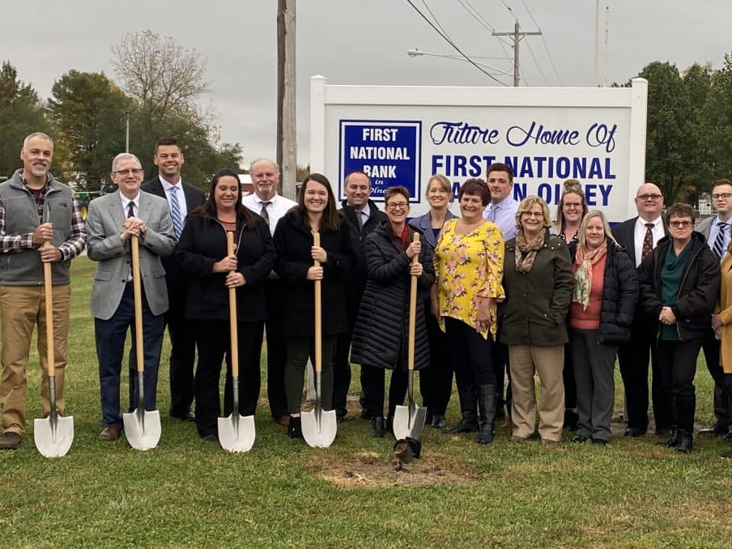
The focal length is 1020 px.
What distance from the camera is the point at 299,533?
5.29 meters

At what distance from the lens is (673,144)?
45408 mm

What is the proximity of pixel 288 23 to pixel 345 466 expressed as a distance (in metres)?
6.49

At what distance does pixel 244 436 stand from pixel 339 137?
3.20 m

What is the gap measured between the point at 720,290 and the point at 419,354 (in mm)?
2194

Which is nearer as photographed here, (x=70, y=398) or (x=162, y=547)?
(x=162, y=547)

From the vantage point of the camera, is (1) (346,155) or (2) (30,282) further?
(1) (346,155)

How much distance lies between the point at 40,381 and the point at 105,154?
194 ft

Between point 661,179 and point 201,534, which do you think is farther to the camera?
point 661,179

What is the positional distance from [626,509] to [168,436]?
3.44 metres

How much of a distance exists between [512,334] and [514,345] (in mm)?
112

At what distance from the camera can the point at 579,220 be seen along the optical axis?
7432 millimetres

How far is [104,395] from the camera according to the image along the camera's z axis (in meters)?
7.61

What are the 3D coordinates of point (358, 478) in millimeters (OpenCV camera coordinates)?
(-36, 1250, 6347)

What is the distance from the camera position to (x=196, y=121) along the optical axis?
62109 millimetres

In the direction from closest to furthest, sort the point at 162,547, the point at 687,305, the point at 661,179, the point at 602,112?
the point at 162,547
the point at 687,305
the point at 602,112
the point at 661,179

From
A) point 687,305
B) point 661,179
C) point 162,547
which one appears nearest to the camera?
point 162,547

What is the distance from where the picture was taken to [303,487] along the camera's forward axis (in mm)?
6151

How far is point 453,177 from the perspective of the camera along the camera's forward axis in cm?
921

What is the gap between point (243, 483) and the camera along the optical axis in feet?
20.5

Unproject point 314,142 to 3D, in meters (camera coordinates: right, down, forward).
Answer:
(-0.44, -1.17, 9.12)

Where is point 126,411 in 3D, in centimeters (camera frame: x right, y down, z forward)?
(-179, 104, 809)

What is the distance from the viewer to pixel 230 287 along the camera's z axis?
24.1 feet
